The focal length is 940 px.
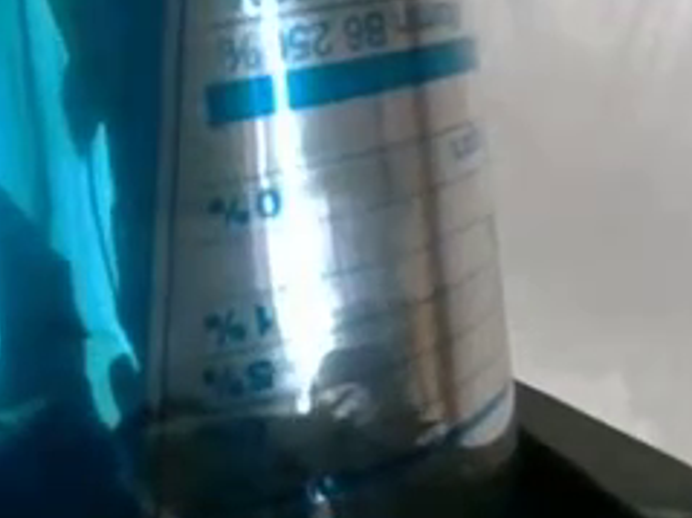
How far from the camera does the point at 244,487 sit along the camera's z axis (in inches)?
2.70

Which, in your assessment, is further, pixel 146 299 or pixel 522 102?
pixel 522 102

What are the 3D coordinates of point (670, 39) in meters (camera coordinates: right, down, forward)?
(0.053, -0.037, 0.175)

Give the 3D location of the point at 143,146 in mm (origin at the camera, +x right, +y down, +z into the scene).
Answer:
(-14, -8, 64)

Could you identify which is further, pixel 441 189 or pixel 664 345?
pixel 664 345

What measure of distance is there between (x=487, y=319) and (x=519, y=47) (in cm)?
10.9

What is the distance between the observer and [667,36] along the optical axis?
0.575 ft

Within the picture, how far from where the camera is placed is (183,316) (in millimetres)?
66

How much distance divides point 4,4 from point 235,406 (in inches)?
1.29

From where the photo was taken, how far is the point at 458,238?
0.078 m

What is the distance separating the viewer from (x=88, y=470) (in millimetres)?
66

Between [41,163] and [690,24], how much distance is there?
0.139 m

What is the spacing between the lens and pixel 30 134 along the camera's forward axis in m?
0.063

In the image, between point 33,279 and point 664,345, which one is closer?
point 33,279

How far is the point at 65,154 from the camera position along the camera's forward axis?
0.207 feet

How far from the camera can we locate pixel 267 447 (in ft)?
0.226

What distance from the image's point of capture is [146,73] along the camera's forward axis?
63 millimetres

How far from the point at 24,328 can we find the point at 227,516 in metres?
0.020

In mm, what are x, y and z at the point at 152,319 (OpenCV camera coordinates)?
(-14, 4, 65)

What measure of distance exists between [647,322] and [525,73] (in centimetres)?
4.9
